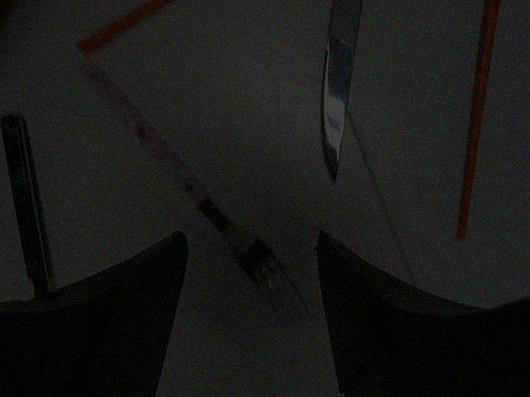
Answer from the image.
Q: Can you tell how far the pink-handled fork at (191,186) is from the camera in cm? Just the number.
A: 22
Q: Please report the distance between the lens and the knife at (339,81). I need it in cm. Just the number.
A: 20
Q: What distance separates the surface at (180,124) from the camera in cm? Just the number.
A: 21
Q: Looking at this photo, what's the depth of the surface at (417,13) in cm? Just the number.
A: 20
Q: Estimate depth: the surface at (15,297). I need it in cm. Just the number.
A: 24
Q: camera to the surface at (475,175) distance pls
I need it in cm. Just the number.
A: 21
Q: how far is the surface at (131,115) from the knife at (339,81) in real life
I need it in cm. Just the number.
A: 14
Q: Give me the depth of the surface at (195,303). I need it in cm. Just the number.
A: 24
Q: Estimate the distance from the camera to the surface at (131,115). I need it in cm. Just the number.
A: 21
